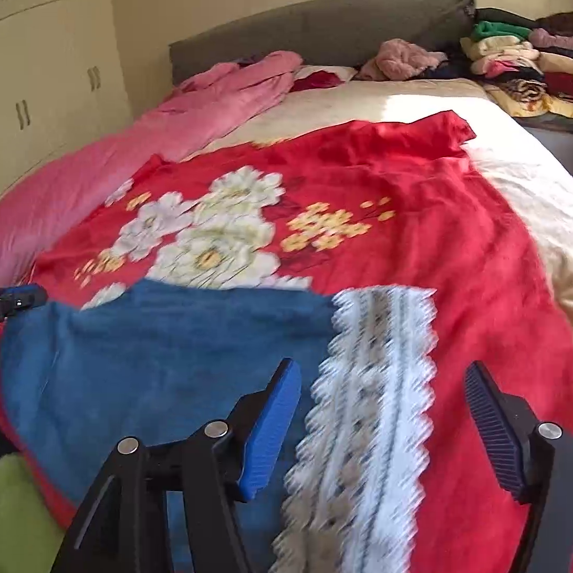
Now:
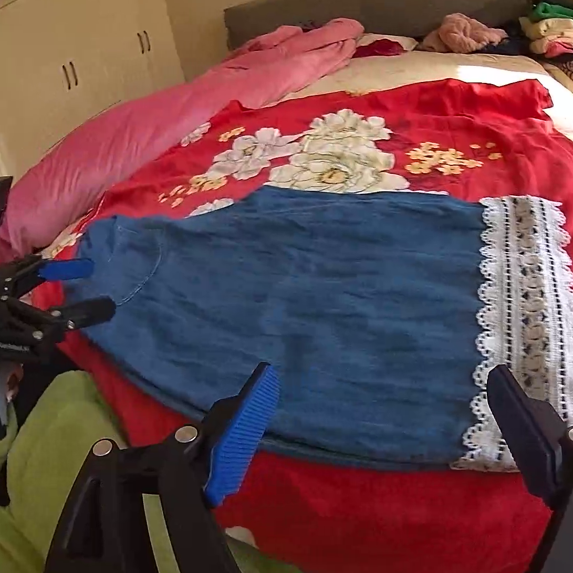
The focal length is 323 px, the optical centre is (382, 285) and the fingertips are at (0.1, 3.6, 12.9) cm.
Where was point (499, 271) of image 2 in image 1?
[335, 391]
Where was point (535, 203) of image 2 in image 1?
[395, 299]
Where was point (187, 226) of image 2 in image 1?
[79, 322]
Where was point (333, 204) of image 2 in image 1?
[190, 306]
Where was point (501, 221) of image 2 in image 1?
[357, 322]
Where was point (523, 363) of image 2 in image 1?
[330, 504]
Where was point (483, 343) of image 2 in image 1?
[294, 477]
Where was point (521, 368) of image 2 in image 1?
[326, 509]
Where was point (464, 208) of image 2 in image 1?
[313, 310]
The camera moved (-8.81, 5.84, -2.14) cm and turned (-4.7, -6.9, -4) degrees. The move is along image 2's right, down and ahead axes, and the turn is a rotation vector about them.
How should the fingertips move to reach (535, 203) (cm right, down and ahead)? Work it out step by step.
Match in image 1: (395, 299)
Lens distortion: too large to triangulate
Estimated depth ≈ 23.0 cm
Right of the camera ≈ 12.1 cm
Down from the camera ≈ -6.5 cm
From the fingertips = (right, down, depth) - fingertips = (12.1, -6.5, 23.0) - (0.1, 3.6, 12.9) = (12.0, -10.1, 10.1) cm
Between the fingers? no
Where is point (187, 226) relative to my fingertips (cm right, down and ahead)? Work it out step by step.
Match in image 1: (79, 322)
Lens distortion: too large to triangulate
Estimated depth ≈ 28.0 cm
Right of the camera ≈ -19.8 cm
Down from the camera ≈ -6.0 cm
From the fingertips = (right, down, depth) - fingertips = (-19.8, -6.0, 28.0) - (0.1, 3.6, 12.9) = (-19.9, -9.6, 15.1) cm
Between the fingers? no
